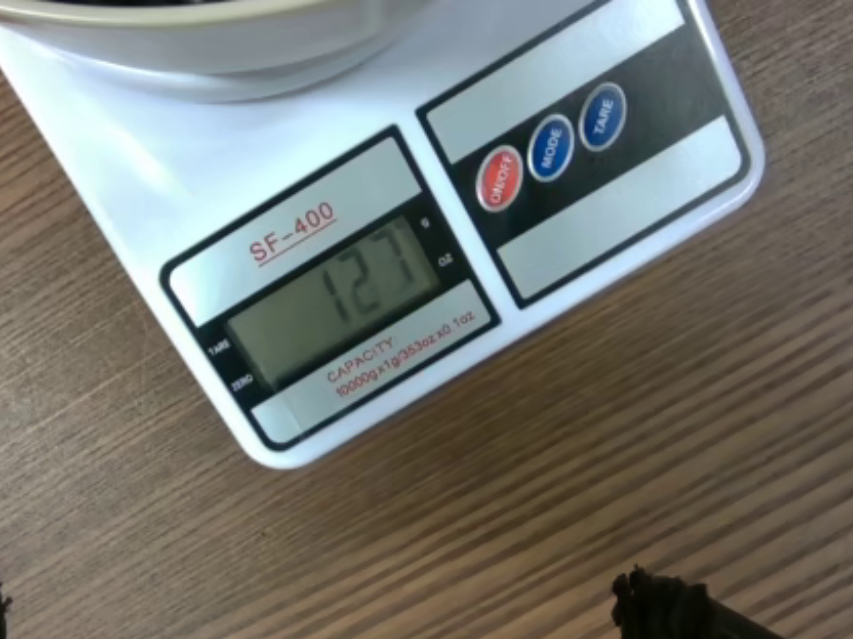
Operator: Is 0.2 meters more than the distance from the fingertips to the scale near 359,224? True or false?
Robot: true
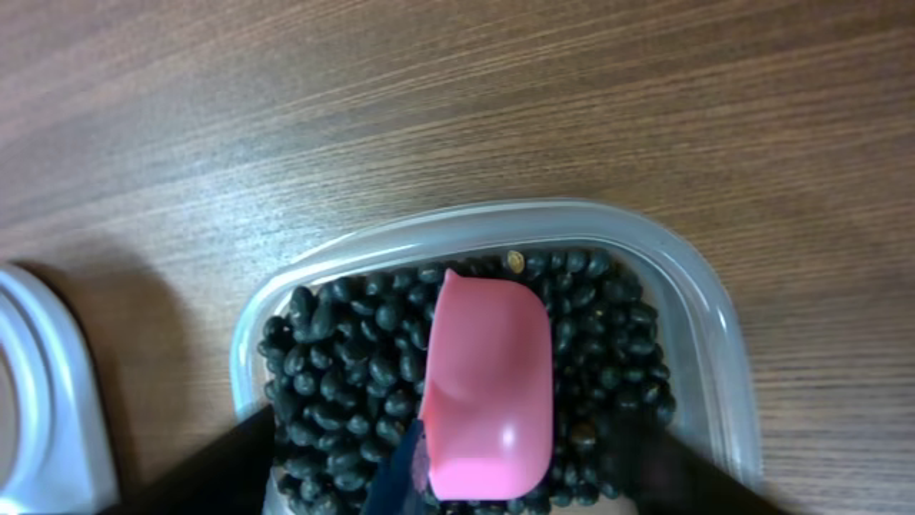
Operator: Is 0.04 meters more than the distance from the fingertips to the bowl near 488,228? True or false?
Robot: false
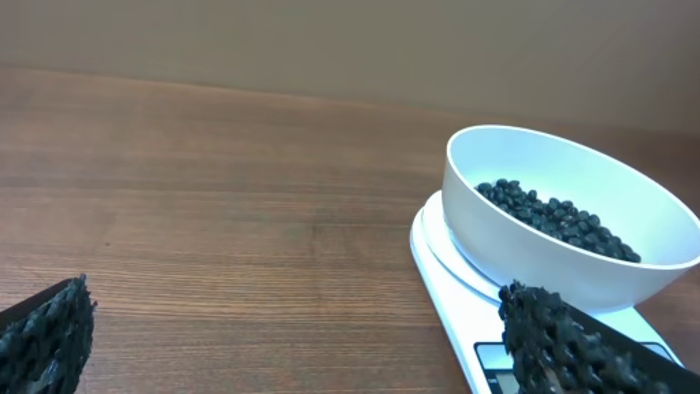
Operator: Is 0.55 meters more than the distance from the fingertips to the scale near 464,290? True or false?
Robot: true
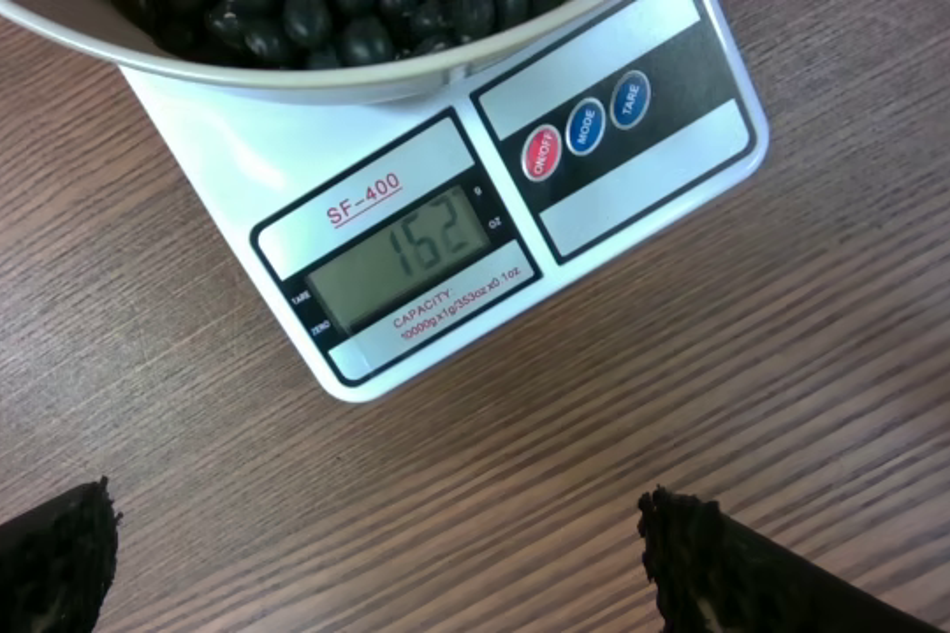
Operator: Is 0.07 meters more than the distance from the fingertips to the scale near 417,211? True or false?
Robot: false
